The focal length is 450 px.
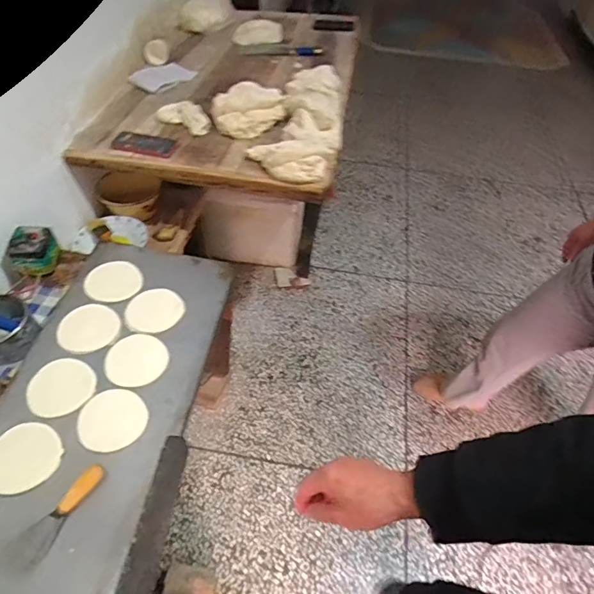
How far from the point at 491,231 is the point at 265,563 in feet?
5.659

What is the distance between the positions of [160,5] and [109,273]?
1161mm

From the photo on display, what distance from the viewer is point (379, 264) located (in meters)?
1.942

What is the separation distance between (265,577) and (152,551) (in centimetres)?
61.8

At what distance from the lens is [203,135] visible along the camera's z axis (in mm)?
1211

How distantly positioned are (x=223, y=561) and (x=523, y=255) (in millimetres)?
1752

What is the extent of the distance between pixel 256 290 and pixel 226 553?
3.098ft

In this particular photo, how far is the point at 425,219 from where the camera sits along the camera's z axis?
215.8cm

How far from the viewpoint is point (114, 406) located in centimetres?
83.4

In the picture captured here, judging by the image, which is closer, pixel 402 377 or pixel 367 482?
pixel 367 482

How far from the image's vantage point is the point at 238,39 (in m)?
1.682

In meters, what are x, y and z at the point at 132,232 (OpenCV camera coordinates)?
(-0.476, -0.187, 1.290)

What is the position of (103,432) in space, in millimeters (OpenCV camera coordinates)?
(-348, 244, 804)

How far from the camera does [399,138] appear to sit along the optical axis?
8.171 feet

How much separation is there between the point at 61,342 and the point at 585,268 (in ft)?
3.742

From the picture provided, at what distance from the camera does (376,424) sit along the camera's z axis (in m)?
1.492

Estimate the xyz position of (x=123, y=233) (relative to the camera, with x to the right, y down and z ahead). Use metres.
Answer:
(-0.500, -0.182, 1.292)

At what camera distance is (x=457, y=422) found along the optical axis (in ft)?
4.949

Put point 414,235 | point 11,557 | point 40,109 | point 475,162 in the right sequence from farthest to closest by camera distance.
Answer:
point 475,162 > point 414,235 > point 40,109 > point 11,557

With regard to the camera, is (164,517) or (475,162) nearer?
(164,517)

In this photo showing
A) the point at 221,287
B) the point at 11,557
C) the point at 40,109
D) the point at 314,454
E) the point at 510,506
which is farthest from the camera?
the point at 314,454

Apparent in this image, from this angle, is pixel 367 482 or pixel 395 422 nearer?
pixel 367 482

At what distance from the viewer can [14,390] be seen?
0.842 metres
